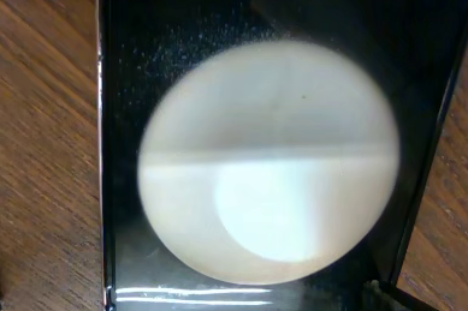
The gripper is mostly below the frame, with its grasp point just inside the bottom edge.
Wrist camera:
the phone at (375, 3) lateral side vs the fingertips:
right
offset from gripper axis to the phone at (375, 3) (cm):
right 3.9, up 6.7
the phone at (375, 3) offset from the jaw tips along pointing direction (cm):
1.4
